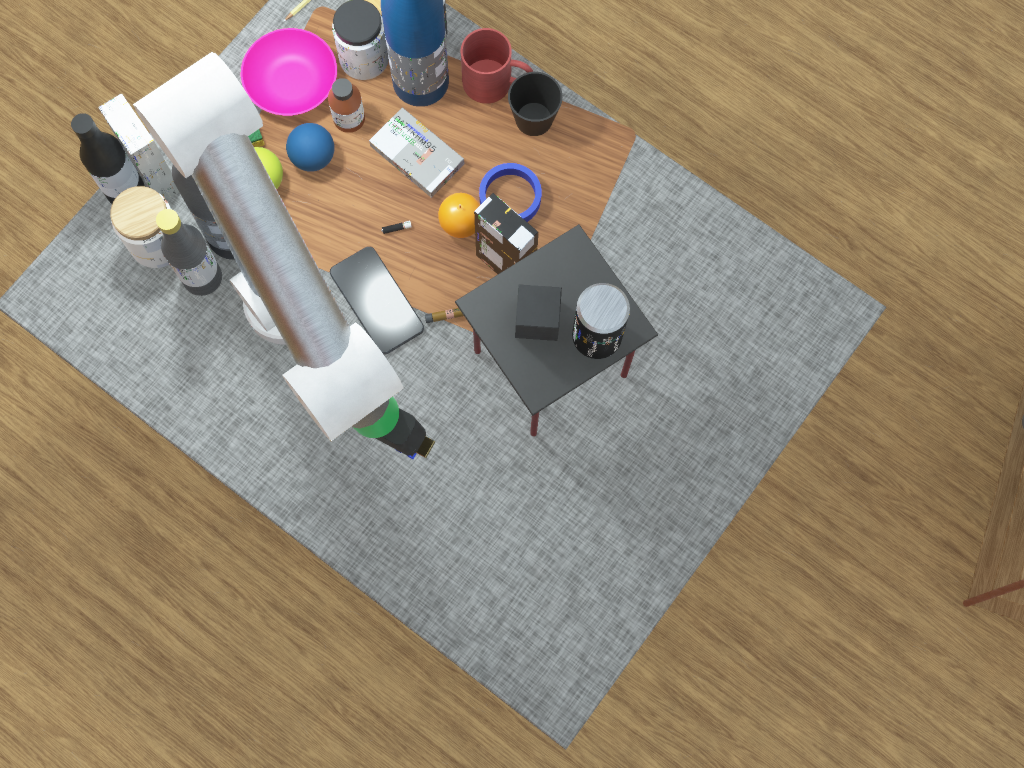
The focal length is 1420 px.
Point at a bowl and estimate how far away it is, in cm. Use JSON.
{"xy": [288, 71], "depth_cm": 220.7}
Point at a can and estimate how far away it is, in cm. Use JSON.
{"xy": [600, 320], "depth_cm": 175.1}
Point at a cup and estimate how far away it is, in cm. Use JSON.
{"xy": [534, 102], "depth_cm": 219.5}
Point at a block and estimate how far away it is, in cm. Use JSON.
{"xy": [538, 312], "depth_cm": 182.3}
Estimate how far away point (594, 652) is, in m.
1.984
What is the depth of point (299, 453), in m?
2.054
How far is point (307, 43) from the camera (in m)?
2.201
